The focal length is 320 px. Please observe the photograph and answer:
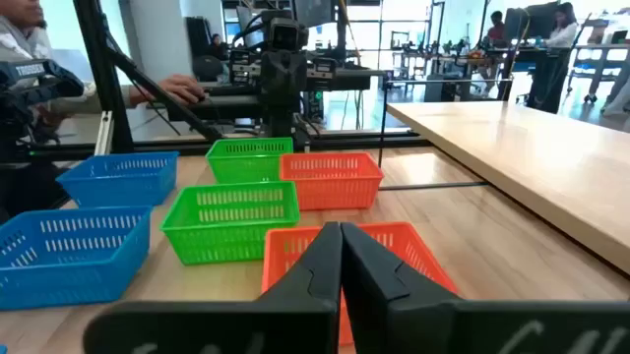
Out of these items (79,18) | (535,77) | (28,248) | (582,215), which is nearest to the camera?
(582,215)

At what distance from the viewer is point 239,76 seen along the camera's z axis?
0.547m

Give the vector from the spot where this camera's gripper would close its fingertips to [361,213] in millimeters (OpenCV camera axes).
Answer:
(62, 33, 372)

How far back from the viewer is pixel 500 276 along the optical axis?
0.352 metres

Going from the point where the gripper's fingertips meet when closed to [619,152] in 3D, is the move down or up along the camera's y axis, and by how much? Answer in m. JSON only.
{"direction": "up", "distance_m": 0.044}

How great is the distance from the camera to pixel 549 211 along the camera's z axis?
0.199 metres

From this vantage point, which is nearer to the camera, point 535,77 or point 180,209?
point 180,209

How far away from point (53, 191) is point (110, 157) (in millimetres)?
131

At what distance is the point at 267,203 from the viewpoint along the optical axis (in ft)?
1.458

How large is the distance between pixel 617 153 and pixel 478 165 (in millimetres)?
151

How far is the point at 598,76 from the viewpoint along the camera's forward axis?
10.460ft

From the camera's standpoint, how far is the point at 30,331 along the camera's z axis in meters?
0.285

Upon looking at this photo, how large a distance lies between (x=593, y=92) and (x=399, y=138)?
3720 millimetres

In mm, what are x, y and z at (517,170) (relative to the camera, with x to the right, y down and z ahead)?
(165, -7, 257)

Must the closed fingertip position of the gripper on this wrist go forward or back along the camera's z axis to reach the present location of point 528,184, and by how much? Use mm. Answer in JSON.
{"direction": "forward", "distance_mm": 116}

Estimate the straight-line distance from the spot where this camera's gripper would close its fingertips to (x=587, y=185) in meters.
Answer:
0.225

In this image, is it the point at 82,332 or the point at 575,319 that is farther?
the point at 82,332

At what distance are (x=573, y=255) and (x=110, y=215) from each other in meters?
0.564

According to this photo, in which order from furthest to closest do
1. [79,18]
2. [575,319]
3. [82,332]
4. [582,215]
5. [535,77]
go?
1. [535,77]
2. [79,18]
3. [82,332]
4. [582,215]
5. [575,319]

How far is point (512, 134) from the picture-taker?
0.367 meters

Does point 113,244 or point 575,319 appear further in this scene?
point 113,244

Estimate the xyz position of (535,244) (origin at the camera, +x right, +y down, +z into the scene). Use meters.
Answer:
(0.284, 0.083, 0.406)

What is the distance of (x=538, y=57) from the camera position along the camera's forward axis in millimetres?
3122

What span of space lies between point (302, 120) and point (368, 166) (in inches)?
12.14

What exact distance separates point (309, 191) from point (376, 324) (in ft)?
1.309

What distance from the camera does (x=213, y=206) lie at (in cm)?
43.7

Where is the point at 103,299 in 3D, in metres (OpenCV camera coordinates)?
(-0.206, 0.118, 0.312)
